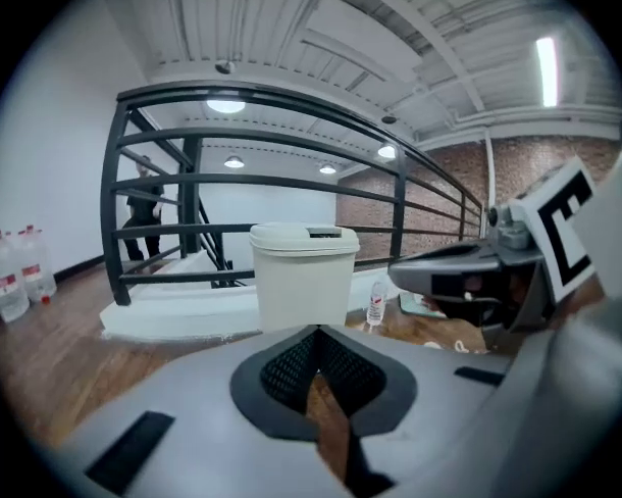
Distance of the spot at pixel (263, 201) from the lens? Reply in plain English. Around 14.8 feet.
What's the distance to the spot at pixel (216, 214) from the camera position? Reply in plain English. Estimated at 13.0 feet.
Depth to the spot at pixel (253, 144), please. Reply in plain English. 13.9 feet from the camera.
